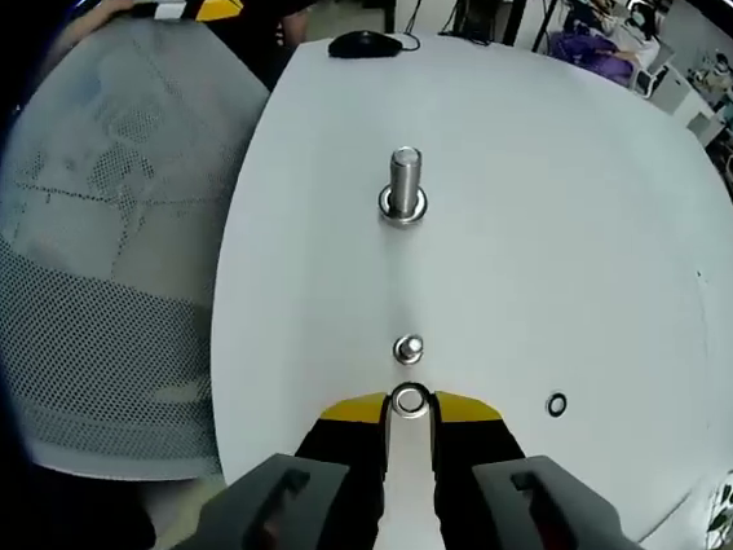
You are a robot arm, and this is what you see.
As for the thicker stud at (403, 185) and the small metal washer at (411, 400), the farther away is the thicker stud.
The estimated distance from the thin threaded stud at (409, 348) to the thicker stud at (403, 185) is 4.3 in.
The distance from the camera to the spare washer at (557, 405) is 6.1 in.
The z-distance from the camera to point (488, 353) is 6.9 in.
The estimated depth of the thin threaded stud at (409, 348) from the camera is 7.0 in.
